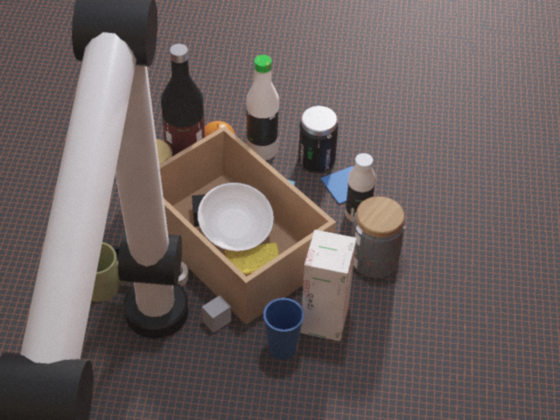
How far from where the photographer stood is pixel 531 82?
7.579 feet

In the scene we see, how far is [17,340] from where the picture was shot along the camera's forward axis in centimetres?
187.3

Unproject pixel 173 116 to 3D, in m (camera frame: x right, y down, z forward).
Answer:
(-0.189, -0.166, 1.978)

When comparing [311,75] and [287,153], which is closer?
[287,153]

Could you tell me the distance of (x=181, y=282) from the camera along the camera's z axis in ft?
6.378

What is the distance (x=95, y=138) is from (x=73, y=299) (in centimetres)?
19.5

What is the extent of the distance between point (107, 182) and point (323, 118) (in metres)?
0.858

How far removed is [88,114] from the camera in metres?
1.287

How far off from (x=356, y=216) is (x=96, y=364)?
1.649ft

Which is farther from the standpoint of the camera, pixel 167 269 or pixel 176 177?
pixel 176 177

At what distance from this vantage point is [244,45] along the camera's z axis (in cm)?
236.8

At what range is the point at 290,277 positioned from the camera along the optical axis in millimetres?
1911

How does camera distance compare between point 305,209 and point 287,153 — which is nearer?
point 305,209

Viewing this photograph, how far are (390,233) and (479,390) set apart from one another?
0.978 feet

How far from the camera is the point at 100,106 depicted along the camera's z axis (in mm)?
1292

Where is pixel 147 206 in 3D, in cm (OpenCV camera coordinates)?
(-19.4, -0.6, 162.9)

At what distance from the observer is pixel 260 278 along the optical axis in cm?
183.7
